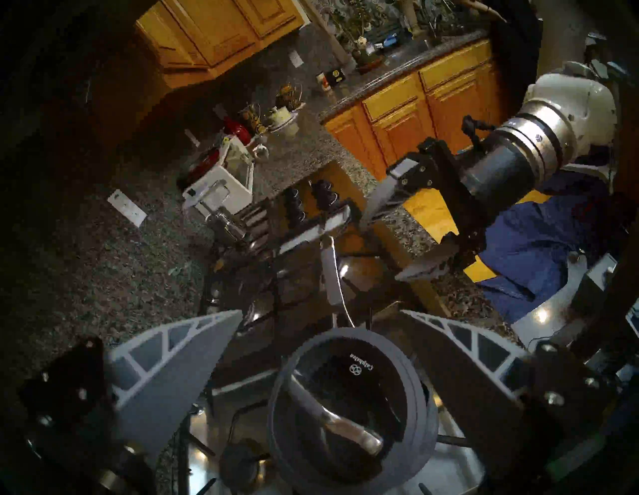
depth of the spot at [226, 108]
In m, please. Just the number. 1.742
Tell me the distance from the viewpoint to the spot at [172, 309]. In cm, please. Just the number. 59.9
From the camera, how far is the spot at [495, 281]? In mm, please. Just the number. 1131
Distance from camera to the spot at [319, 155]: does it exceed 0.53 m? Yes
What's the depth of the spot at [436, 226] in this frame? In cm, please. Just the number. 151.7
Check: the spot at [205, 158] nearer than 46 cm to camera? No
